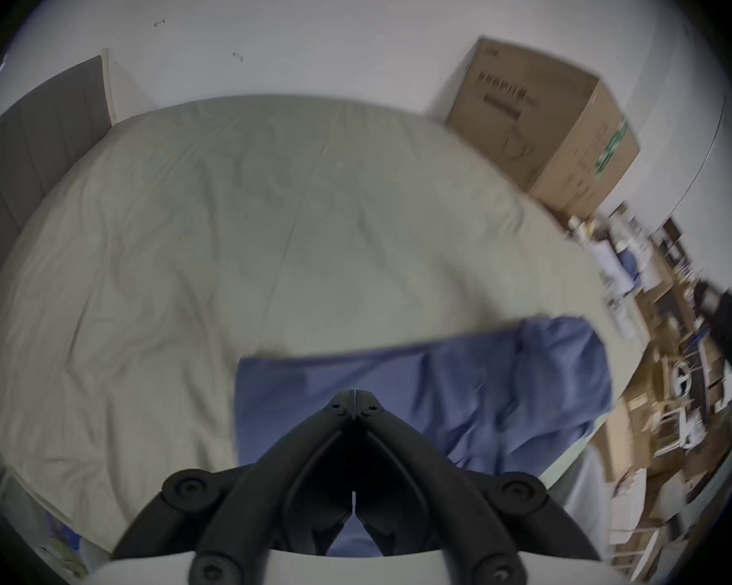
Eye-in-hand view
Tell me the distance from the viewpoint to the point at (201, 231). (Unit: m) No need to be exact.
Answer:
About 0.24 m
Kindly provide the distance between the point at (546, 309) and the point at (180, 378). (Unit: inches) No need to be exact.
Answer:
About 19 in
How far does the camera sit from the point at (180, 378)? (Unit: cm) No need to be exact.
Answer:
About 15 cm
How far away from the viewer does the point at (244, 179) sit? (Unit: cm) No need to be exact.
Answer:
About 31 cm
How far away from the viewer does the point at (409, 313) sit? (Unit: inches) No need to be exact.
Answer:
About 10 in
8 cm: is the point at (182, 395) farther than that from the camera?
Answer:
Yes
